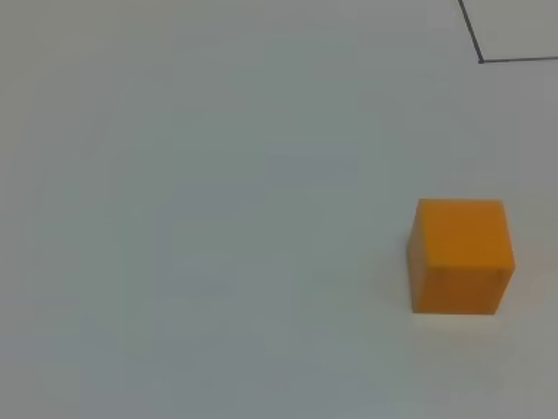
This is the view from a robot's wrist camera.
Prompt: Tell me the width of the orange cube at (460, 252) in the real world. Tell me briefly.
Response: Best guess: 4.8 cm.

